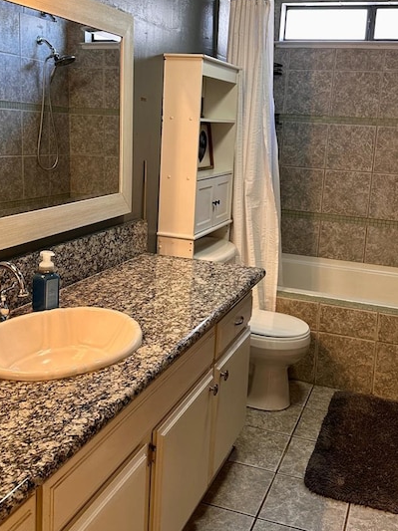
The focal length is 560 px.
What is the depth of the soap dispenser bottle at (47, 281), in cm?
167.8
